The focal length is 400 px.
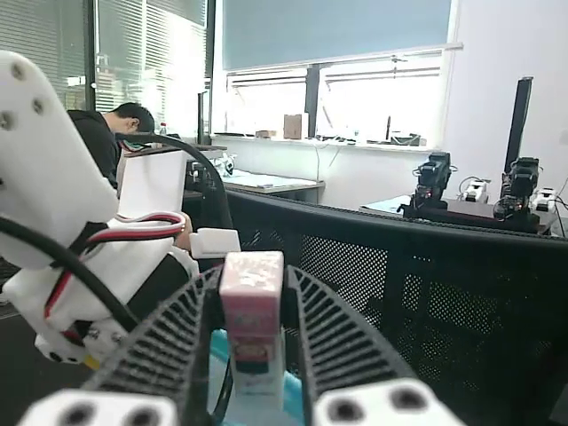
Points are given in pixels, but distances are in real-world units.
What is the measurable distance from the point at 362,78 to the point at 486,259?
7.443 feet

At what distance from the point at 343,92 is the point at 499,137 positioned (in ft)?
3.290

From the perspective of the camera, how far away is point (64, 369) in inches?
16.20

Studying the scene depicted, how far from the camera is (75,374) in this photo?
404mm

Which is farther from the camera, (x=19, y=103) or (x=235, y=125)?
(x=235, y=125)

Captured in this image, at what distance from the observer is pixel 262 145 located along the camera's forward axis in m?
3.020

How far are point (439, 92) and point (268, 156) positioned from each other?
4.281ft

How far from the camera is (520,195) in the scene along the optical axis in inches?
39.72

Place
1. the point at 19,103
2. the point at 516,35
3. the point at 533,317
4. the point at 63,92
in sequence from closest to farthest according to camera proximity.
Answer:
the point at 19,103
the point at 533,317
the point at 516,35
the point at 63,92

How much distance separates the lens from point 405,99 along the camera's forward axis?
2310mm

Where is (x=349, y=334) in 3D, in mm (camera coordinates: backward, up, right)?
(-95, -29, 14)

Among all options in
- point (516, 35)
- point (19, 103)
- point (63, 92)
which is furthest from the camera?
point (63, 92)

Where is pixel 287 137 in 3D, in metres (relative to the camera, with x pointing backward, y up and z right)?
(-2.838, 0.542, -0.028)

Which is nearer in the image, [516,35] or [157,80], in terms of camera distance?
[516,35]

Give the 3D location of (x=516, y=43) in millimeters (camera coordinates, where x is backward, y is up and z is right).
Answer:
(-1859, 787, 1044)

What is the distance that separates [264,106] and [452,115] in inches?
55.91

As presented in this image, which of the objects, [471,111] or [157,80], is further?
[157,80]

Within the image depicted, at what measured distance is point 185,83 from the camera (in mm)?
3244

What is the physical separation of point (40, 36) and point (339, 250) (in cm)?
286.5

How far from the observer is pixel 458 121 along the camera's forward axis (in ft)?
6.793

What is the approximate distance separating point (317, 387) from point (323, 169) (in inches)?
103.44

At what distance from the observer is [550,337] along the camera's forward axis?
39.8cm

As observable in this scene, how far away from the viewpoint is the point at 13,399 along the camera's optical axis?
367mm
